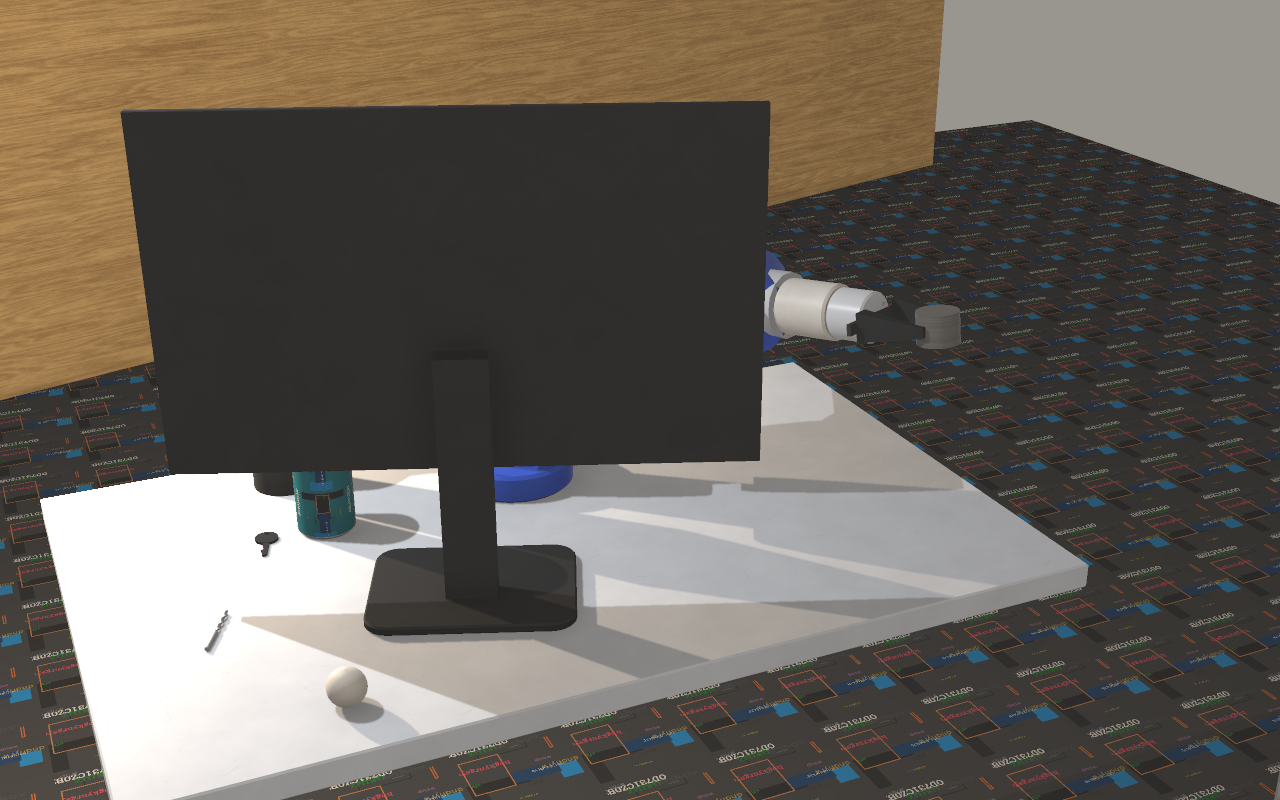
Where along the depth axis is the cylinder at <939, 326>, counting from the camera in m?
1.8 m.
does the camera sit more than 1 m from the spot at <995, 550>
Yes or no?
Yes.
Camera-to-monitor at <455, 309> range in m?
1.6 m.
